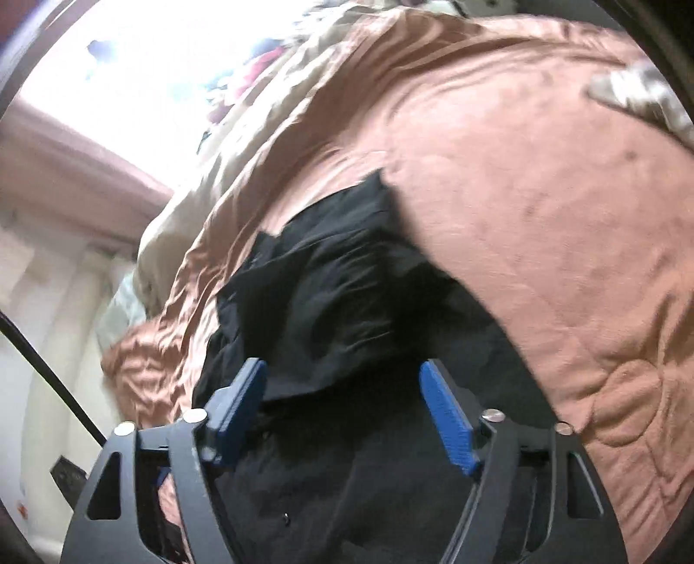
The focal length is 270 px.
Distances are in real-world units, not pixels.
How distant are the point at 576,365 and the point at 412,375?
0.469 ft

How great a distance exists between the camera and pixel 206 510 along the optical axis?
0.040m

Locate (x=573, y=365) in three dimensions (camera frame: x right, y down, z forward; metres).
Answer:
(0.162, 0.050, 0.140)

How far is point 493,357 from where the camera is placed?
18.6 cm

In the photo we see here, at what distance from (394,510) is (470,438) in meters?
0.176

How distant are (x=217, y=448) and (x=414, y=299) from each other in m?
0.204

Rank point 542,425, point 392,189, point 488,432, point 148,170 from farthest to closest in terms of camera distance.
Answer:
1. point 148,170
2. point 392,189
3. point 542,425
4. point 488,432

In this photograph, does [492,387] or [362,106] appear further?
[362,106]

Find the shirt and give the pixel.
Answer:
[330,304]

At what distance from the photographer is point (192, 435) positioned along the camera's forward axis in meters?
0.064

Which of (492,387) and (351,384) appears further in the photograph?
(351,384)

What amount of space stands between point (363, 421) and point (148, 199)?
1500mm

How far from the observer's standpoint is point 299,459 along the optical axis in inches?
10.44

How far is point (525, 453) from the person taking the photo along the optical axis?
0.060 meters

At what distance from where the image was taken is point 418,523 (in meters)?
0.159

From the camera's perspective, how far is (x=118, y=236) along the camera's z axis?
1152 mm

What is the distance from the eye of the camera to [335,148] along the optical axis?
0.485 meters

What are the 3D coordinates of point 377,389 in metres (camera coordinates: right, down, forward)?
(0.030, 0.090, 0.251)
